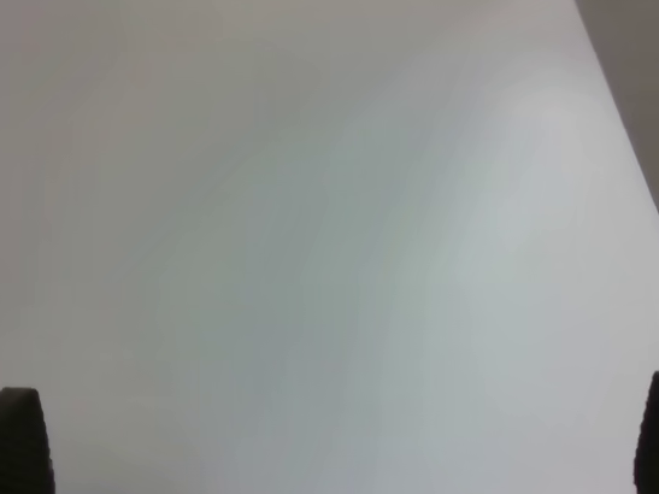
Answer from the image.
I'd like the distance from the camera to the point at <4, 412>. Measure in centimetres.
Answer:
Its depth is about 10.4 centimetres.
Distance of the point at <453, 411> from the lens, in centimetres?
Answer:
Somewhere near 36.6 centimetres.
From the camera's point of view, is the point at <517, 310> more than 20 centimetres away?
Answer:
Yep.
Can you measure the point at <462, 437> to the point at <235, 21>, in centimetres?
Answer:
Close to 36.1 centimetres.
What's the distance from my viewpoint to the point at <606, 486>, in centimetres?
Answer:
I'd say 35.1 centimetres.
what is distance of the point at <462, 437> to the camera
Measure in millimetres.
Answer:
I'd estimate 357 millimetres.
